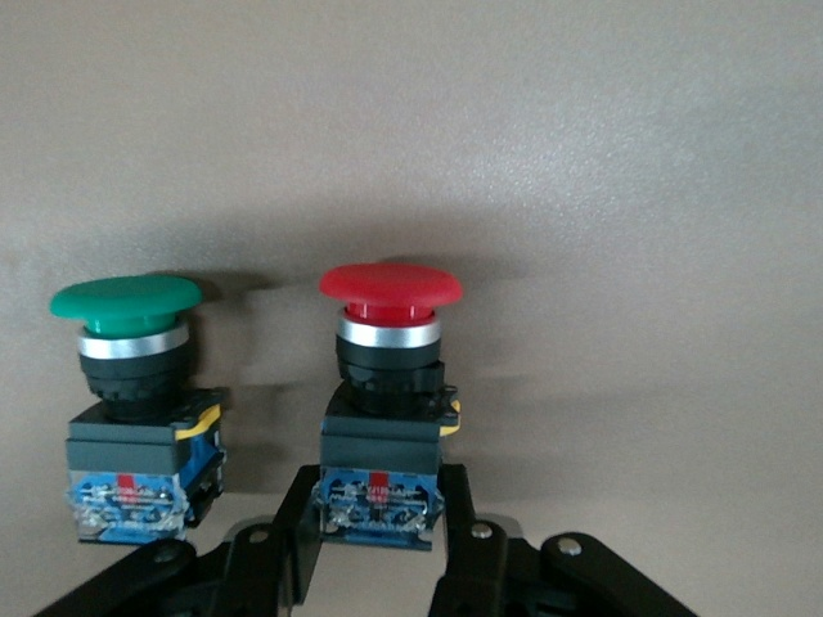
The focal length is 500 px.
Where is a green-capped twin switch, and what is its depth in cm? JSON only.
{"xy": [126, 297], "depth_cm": 13.9}
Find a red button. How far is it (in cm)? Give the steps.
Position in the image: (390, 289)
Opposite edges: (327, 295), (461, 295)
Apparent span = 461 − 327 = 134 px
True span ≈ 3.8 cm
Distance = focal length × true span ÷ apparent span = 500 × 3.8 ÷ 134 = 14.2 cm
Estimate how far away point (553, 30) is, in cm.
14.4
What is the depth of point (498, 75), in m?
0.147
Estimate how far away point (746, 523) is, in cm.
16.8
